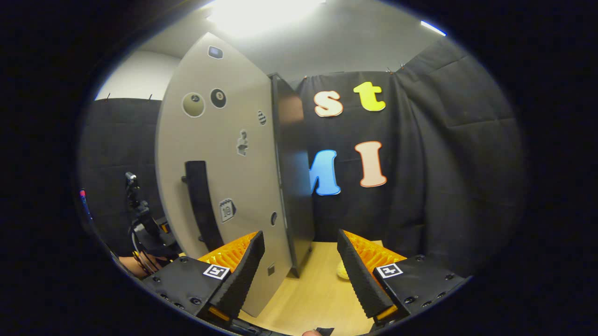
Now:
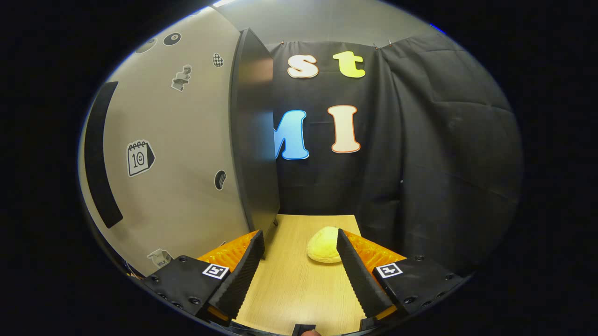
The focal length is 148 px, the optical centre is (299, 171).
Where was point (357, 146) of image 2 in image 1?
[383, 180]
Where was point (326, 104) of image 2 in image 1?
[353, 141]
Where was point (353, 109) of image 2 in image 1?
[378, 144]
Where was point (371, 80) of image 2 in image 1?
[391, 112]
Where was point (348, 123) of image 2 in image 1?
[374, 159]
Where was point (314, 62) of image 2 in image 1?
[337, 98]
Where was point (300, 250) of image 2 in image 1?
[330, 270]
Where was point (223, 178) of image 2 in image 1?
[275, 217]
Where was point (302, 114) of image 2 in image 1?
[333, 153]
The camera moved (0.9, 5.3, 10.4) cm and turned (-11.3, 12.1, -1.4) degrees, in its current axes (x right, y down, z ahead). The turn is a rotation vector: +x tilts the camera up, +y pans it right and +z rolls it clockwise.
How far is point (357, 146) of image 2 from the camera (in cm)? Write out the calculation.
In image 1: (383, 180)
Lens distortion: too large to triangulate
Estimated depth ≈ 75.0 cm
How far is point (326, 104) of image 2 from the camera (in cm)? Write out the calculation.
In image 1: (353, 141)
Lens distortion: too large to triangulate
Estimated depth ≈ 73.3 cm
